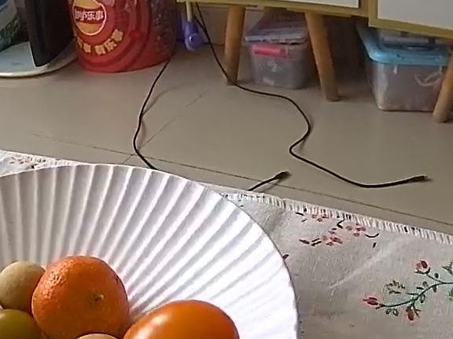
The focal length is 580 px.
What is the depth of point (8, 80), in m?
1.36
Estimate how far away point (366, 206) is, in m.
0.82
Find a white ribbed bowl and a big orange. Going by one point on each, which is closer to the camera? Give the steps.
White ribbed bowl: pixel (175, 239), depth ≈ 23.8 cm
Big orange: pixel (80, 296), depth ≈ 20.5 cm
Compare the depths: 20.5 < 23.8
Closer: big orange
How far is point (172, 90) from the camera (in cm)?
117.5
